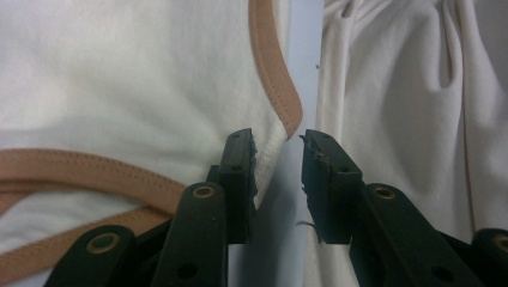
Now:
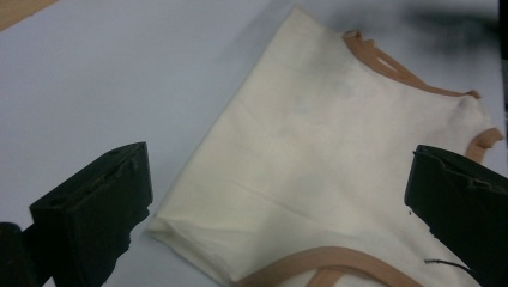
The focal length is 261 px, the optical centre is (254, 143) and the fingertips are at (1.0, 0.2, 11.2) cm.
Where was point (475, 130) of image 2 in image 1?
out of view
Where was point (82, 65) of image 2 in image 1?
out of view
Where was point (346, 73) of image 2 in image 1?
out of view
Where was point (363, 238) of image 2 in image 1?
[63, 127]
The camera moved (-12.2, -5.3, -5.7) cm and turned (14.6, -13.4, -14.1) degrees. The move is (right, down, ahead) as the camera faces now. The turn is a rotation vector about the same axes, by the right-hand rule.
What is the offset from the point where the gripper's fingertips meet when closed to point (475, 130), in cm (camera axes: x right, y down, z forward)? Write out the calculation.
Same point in image 1: out of view, so can't triangulate
Depth ~ 23.8 cm
Right of the camera ~ 20.4 cm
Down from the camera ~ -1.2 cm
Offset = (right, down, depth) - fingertips = (20.4, -1.2, 23.8) - (1.0, 0.2, 11.2) = (19.4, -1.4, 12.6) cm
Between the fingers? no
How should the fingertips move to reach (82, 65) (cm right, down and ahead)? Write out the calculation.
Same point in image 1: out of view, so can't triangulate
Depth ~ 25.1 cm
Right of the camera ~ -16.7 cm
Down from the camera ~ -7.7 cm
Offset = (right, down, depth) - fingertips = (-16.7, -7.7, 25.1) - (1.0, 0.2, 11.2) = (-17.7, -7.9, 13.9) cm
Between the fingers? no
